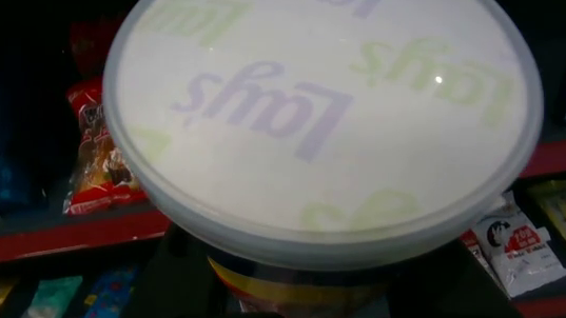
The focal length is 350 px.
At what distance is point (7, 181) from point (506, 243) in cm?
98.1

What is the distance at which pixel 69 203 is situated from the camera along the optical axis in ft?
1.759

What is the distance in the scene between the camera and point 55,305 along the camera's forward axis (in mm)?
866

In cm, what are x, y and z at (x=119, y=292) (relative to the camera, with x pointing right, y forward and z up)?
(-41.5, 85.2, -34.0)

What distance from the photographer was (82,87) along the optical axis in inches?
23.76

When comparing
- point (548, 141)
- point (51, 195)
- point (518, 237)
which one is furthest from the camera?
point (518, 237)

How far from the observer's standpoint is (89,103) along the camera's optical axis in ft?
1.915

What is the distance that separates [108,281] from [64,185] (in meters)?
0.399

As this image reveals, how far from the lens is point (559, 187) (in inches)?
34.11

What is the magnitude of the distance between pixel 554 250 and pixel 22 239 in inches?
41.21

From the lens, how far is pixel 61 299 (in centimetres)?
87.9

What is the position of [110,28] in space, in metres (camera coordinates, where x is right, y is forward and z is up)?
(-0.320, 0.631, 0.241)

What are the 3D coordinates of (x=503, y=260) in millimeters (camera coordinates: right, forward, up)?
(472, 741, -219)

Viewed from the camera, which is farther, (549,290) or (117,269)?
(117,269)

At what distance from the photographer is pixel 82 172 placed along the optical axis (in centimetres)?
53.5

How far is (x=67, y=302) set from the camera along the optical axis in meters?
0.876

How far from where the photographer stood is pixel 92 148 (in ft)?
1.780

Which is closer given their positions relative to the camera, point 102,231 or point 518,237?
point 102,231

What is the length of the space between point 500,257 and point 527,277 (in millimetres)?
59

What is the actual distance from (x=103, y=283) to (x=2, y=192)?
423 mm

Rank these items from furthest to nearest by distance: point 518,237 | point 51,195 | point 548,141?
point 518,237
point 51,195
point 548,141

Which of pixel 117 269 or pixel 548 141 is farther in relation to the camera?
pixel 117 269

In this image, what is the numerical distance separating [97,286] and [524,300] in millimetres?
995
